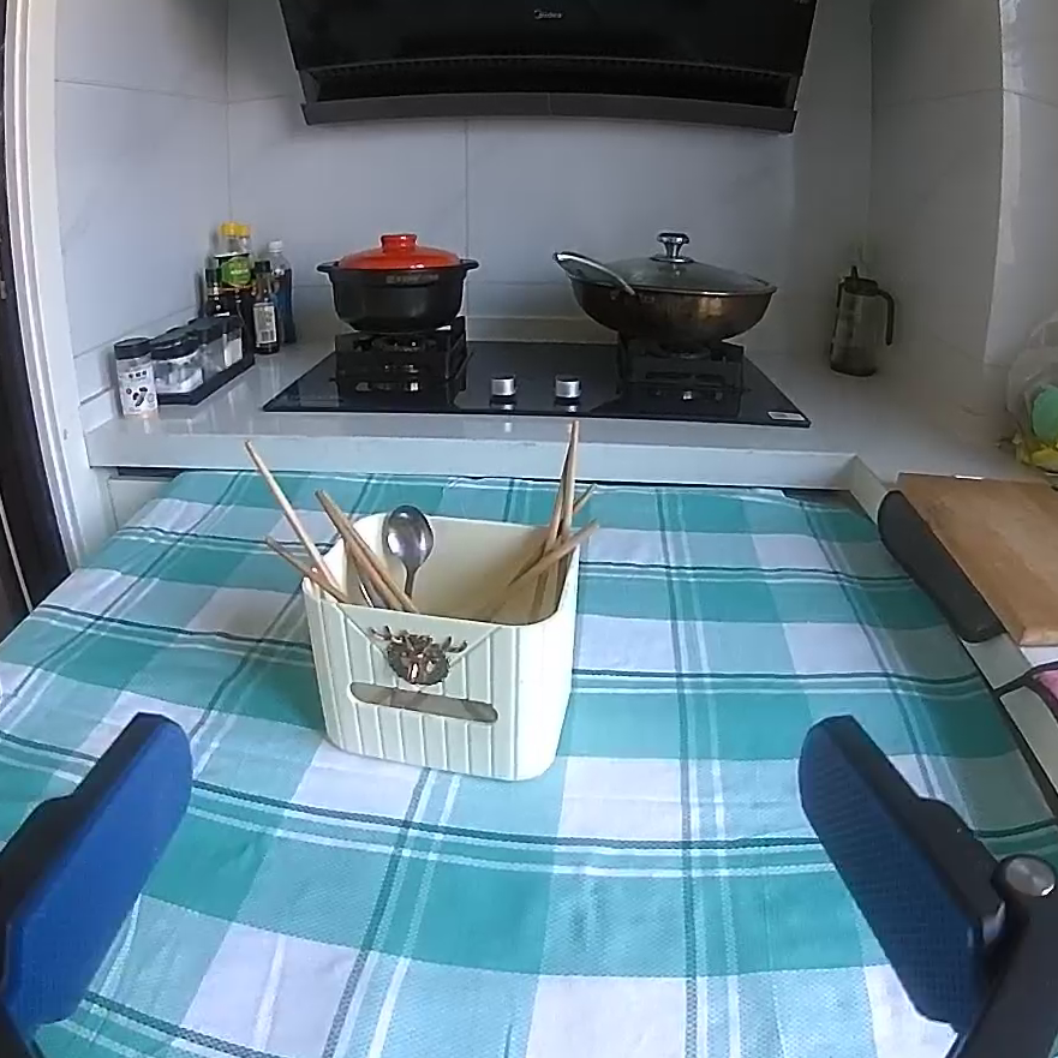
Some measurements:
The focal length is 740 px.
The red-lidded pot at (395, 288) to the stove at (442, 370), how far? (Unit: mm) Answer: 144
The red-lidded pot at (395, 288) — how wide is it in reality? (Unit: mm) Answer: 201
Out of the wooden cutting board at (1035, 560) and the red-lidded pot at (395, 288), which one is the farther away? Answer: red-lidded pot
How far from the camera would you say the stove at (442, 370) is? (Unit: mm) Answer: 1111
